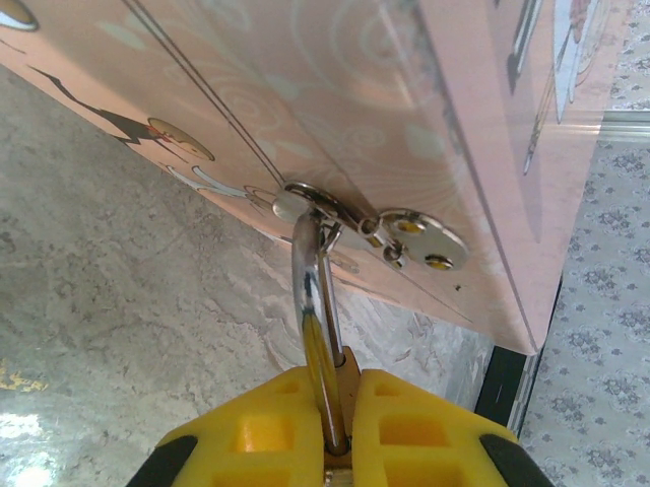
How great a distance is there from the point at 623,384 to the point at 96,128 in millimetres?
804

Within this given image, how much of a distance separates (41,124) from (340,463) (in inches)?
3.53

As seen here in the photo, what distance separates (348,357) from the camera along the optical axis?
0.289 ft

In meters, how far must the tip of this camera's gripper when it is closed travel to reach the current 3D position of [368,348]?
0.139

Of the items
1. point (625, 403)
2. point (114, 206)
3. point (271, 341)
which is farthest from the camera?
point (625, 403)

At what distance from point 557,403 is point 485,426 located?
75.0cm

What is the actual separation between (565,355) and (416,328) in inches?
21.83

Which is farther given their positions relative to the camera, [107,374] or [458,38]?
[107,374]

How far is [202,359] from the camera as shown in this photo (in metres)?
0.131

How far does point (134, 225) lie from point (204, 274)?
2.8 cm

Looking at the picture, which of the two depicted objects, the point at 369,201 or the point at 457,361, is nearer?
the point at 369,201

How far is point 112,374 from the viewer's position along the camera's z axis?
0.107 metres

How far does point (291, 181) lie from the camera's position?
6.9 cm

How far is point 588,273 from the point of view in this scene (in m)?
0.714

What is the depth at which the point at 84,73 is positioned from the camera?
63 millimetres

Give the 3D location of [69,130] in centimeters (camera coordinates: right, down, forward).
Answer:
(-5.7, -2.5, 8.7)

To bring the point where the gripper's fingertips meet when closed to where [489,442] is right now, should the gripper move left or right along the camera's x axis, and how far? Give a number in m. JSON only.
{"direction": "right", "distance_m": 0.023}

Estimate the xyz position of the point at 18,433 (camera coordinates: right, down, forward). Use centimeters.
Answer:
(-7.2, 4.4, 9.1)

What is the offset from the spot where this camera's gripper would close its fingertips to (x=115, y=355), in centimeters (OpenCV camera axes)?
(-5.9, -0.5, 1.3)

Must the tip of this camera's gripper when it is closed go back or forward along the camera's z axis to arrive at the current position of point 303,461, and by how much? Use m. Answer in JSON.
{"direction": "back", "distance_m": 0.036}

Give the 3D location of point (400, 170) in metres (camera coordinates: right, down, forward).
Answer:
(0.009, -0.009, 0.051)

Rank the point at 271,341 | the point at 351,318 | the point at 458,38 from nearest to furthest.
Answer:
the point at 458,38 < the point at 271,341 < the point at 351,318

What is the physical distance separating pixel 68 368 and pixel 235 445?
0.194ft

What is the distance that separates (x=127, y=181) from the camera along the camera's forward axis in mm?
99

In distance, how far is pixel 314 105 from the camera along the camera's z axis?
4.5 centimetres

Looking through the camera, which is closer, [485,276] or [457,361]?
[485,276]

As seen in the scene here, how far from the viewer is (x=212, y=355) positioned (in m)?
0.134
